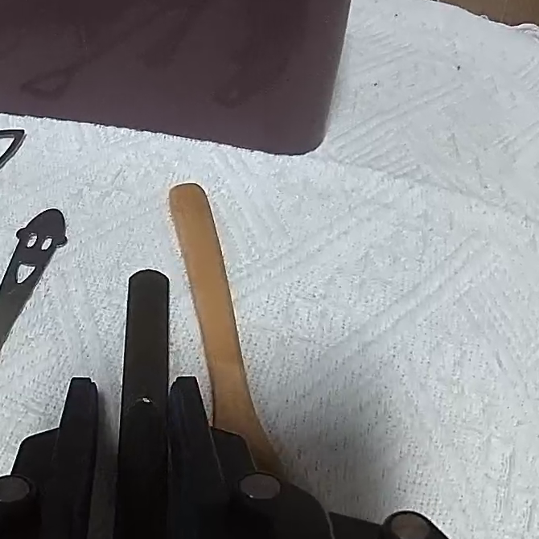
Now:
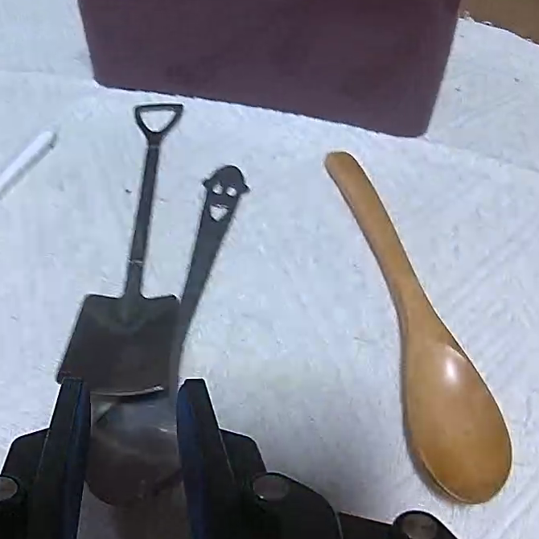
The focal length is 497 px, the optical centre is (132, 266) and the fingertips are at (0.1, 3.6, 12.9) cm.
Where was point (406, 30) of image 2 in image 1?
[285, 18]
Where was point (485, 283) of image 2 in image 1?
[354, 362]
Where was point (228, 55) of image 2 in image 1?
[85, 64]
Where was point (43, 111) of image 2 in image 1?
out of view
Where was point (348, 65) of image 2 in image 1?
[219, 66]
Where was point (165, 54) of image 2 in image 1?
[17, 68]
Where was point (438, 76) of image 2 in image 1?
[329, 73]
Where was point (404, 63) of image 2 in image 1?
[285, 59]
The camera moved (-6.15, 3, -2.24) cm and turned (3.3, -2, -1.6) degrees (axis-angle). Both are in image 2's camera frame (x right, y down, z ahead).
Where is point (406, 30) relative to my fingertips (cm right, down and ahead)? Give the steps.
In image 1: (285, 18)
Lens distortion: too large to triangulate
Depth ≈ 16.4 cm
Right of the camera ≈ 11.3 cm
Down from the camera ≈ -9.7 cm
From the fingertips = (right, down, depth) - fingertips = (11.3, -9.7, 16.4) - (0.1, 3.6, 12.9) = (11.2, -13.3, 3.5) cm
Would closing now pinch that exact spot? no
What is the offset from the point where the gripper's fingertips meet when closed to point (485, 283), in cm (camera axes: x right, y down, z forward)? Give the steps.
In image 1: (354, 362)
Lens distortion: large, but it has little effect on this depth
Without the rotation = (354, 362) rotated by (-3.3, 2, 1.6) degrees = (375, 401)
Disparity in y = 401 - 283 = 118 px
Pixels from centre = 401 - 266 = 135 px
Depth = (focal length × move down - pixels from centre × move ahead) / disparity = (497 × 3 - 135 × (-2.24)) / 118 = (1491 - (-302.4)) / 118 = 1793.4 / 118 = 15.2 cm
Right of the camera ≈ 13.2 cm
Down from the camera ≈ 0.6 cm
From the fingertips = (right, down, depth) - fingertips = (13.2, 0.6, 15.2) - (0.1, 3.6, 12.9) = (13.1, -3.0, 2.3) cm
Would closing now pinch that exact spot? no
